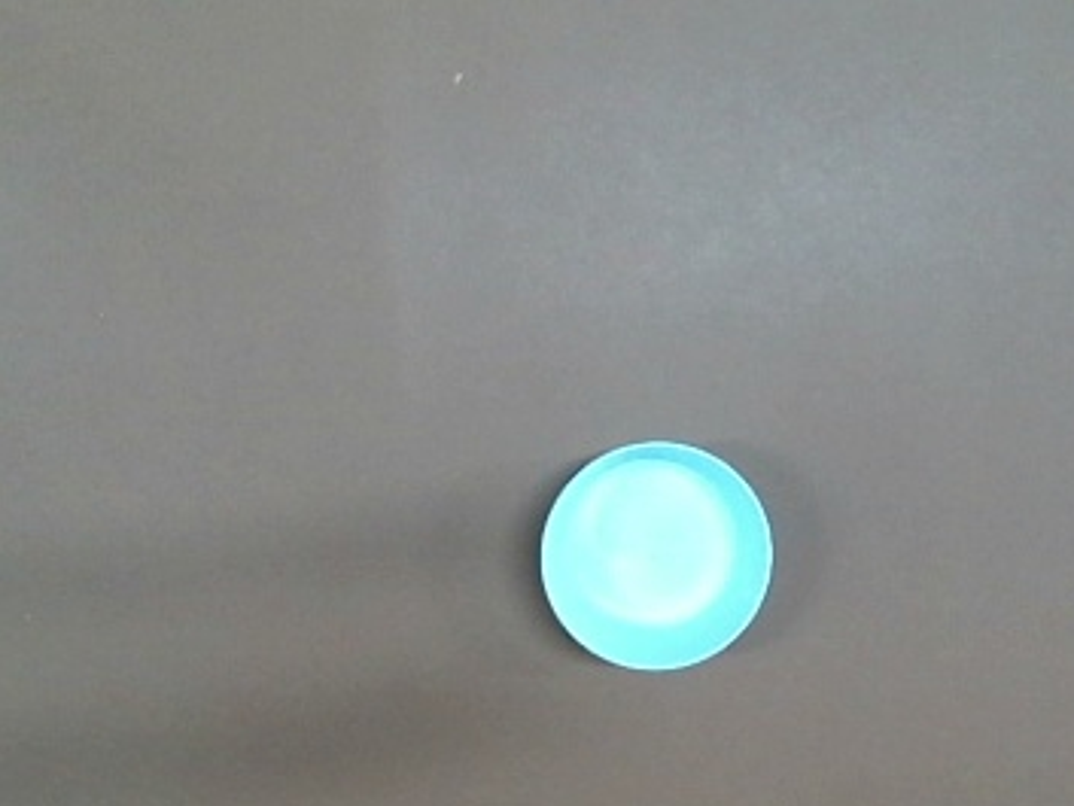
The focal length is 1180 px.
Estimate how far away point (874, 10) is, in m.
0.609
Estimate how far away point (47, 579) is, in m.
0.636
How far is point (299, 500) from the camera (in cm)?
63.7
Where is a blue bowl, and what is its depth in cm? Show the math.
Position in the image: (655, 555)
Edges: (540, 556), (774, 556)
Size in pixels = 774 - 540 = 234 px
Actual size ≈ 12.4 cm
Depth = focal length · actual size / size in pixels = 1180 · 12.4 / 234 = 62.5 cm
